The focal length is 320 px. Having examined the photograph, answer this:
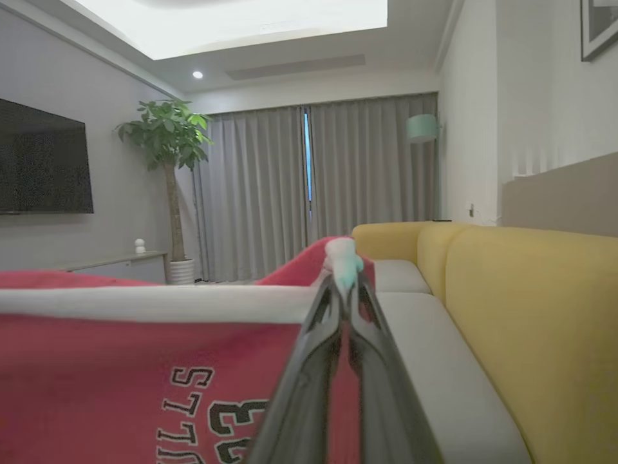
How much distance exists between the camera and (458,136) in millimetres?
2467

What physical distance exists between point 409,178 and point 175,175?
96.76 inches

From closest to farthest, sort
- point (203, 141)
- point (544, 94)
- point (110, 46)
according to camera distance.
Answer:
1. point (544, 94)
2. point (110, 46)
3. point (203, 141)

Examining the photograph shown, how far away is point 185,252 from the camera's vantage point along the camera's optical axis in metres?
3.67

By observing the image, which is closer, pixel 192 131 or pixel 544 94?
pixel 544 94

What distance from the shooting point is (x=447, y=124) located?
2.90m

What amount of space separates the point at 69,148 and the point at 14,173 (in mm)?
455

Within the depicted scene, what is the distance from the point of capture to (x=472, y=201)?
207.7 cm

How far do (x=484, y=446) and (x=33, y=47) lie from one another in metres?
3.37

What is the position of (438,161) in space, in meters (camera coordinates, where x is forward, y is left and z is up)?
(3.414, -1.421, 0.774)

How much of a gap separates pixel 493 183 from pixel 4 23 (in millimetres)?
3218

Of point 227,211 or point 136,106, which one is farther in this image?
point 227,211

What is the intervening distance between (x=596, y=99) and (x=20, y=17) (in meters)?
3.42

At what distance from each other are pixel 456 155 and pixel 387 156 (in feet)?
3.59

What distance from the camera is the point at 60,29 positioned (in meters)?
2.58

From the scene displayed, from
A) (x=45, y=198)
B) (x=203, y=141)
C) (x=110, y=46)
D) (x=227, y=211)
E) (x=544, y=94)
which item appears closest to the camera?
(x=544, y=94)

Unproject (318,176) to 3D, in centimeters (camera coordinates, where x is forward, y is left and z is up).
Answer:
(373.5, -11.6, 62.9)

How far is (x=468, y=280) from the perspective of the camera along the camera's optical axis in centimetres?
105.3

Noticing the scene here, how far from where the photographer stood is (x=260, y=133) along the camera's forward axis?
12.710ft

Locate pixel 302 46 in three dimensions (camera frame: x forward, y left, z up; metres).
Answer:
(3.059, 0.047, 1.701)

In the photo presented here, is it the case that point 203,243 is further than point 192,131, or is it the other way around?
point 203,243

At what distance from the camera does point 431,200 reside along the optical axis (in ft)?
11.26

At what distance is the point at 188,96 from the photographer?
13.080ft
